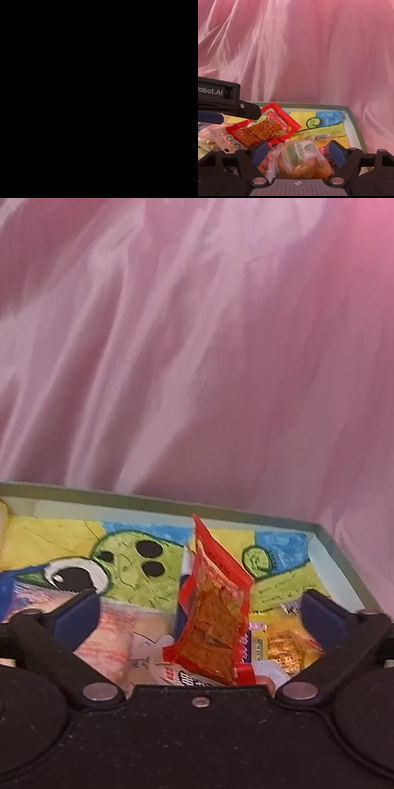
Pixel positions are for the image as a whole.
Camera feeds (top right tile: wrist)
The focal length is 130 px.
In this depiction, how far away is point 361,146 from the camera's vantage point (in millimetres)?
187

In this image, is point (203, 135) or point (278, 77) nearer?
point (203, 135)

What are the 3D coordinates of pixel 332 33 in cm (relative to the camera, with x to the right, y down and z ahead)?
(9.8, -17.9, 32.5)

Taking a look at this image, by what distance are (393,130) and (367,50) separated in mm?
233

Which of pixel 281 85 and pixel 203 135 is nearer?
pixel 203 135

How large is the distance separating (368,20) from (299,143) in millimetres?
405

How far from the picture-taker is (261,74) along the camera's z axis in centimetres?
35.7

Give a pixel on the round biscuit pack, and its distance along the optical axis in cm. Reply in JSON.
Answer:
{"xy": [299, 157], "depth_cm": 10.9}

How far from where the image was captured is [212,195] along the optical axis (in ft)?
0.117

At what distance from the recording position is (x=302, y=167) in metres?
0.105

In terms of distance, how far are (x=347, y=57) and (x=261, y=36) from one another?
0.240 metres

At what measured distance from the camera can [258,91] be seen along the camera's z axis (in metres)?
0.375

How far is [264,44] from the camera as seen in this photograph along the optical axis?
0.329 metres

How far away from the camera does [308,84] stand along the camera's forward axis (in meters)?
0.349

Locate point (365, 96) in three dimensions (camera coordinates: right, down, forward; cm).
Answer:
(19.8, -0.7, 34.2)

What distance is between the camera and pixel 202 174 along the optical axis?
0.048 meters

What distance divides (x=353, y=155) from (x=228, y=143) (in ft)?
0.538

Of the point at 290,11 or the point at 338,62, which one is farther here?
the point at 338,62
